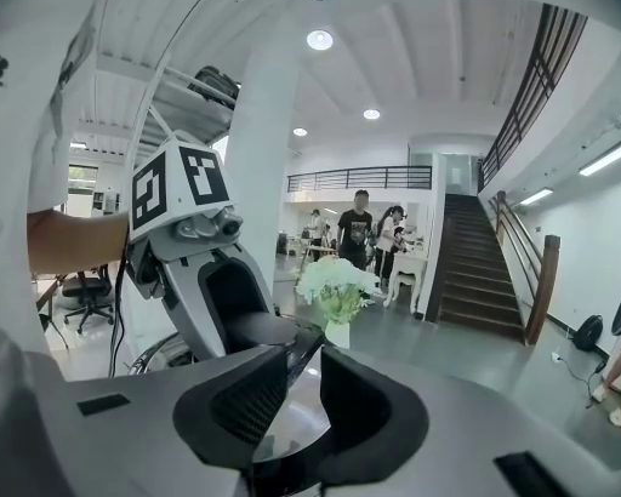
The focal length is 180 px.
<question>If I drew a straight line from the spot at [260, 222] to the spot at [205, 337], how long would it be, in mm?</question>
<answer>839 mm</answer>
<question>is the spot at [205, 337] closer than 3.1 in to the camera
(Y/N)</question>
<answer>N</answer>
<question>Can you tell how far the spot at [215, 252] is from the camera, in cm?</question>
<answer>16.9 cm</answer>
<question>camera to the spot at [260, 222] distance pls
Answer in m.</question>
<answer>0.906 m</answer>
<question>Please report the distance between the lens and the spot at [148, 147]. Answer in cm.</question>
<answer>121.7 cm</answer>
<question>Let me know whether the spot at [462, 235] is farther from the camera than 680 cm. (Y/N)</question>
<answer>N</answer>
